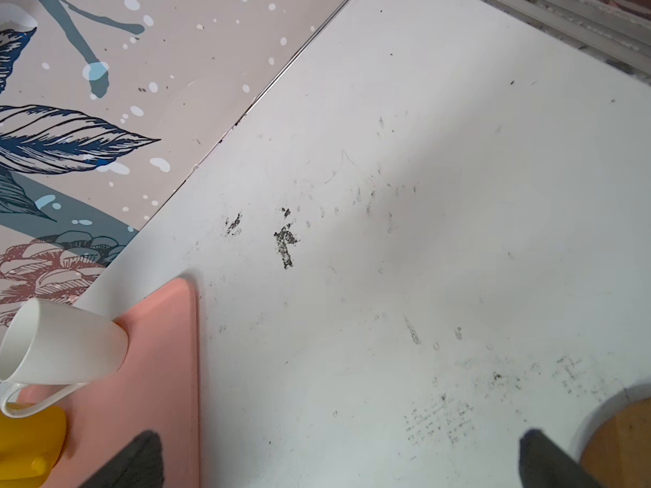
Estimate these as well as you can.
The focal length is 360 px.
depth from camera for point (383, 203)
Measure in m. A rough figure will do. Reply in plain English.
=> The distance between the lens and point (383, 203) is 0.32 m.
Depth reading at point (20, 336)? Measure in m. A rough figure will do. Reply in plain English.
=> The z-distance from the camera to point (20, 336) is 0.42 m.
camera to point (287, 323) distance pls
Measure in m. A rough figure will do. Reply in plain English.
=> Point (287, 323) appears at a camera distance of 0.33 m.
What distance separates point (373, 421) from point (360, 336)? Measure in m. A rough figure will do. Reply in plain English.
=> The estimated distance from point (360, 336) to point (373, 421) is 0.06 m.
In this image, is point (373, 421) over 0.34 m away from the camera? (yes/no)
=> no
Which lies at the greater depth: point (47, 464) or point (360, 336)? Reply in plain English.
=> Ranking point (47, 464) and point (360, 336) by depth, the farther comes out as point (47, 464).
